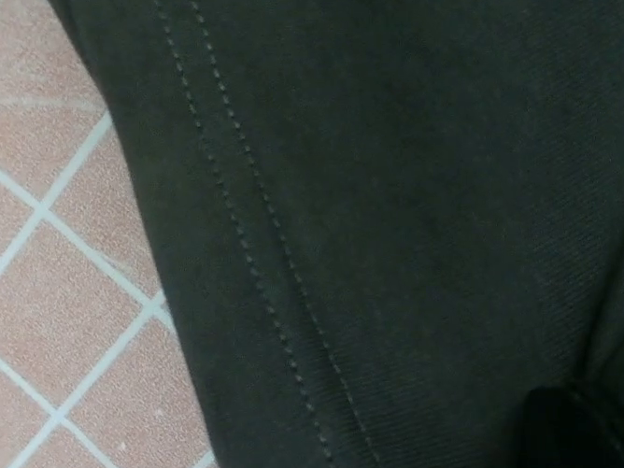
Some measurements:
Of the two, the point at [183, 444] and the point at [528, 33], the one nearest the camera is the point at [528, 33].
From where the picture was taken, the stitched hem at [238, 206] is about 6.7in away.
The depth at the point at [486, 49] is 6.3in.
The depth at the point at [260, 170] is 6.8in.
In the depth comparison of the point at [533, 409] and the point at [107, 250], the closer one is the point at [533, 409].
